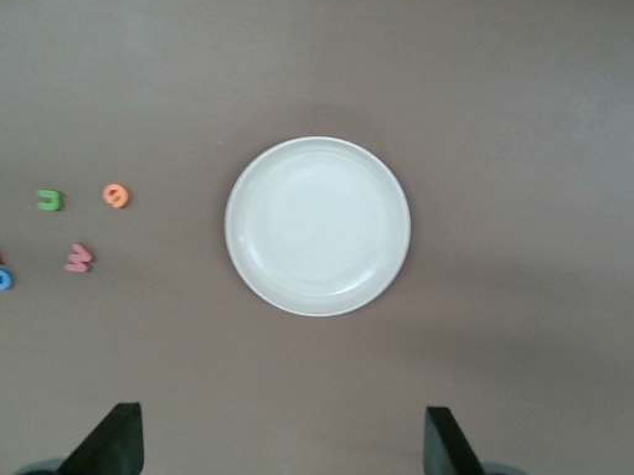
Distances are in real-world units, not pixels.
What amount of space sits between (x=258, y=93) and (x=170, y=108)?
99 millimetres

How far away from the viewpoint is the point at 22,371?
1.979ft

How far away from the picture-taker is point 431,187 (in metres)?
0.529

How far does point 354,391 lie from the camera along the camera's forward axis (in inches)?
23.01

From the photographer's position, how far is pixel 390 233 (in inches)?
20.77

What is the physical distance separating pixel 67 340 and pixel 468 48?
57.5 cm

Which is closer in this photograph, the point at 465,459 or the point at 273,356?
the point at 465,459

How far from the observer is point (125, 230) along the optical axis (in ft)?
1.829

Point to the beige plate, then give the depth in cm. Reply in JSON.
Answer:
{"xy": [318, 225], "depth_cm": 53.9}

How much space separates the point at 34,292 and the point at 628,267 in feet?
2.286

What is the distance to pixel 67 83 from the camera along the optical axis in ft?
1.724

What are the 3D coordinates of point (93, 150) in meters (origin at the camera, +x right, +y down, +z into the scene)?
(-0.251, -0.098, 0.539)

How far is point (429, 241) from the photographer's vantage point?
0.542 m

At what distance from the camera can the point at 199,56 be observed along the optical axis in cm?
51.2

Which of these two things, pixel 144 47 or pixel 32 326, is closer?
pixel 144 47

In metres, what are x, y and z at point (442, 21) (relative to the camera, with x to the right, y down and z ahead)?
(0.129, -0.222, 0.493)

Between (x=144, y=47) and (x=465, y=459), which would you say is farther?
(x=144, y=47)

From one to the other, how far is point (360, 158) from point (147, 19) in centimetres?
26.9
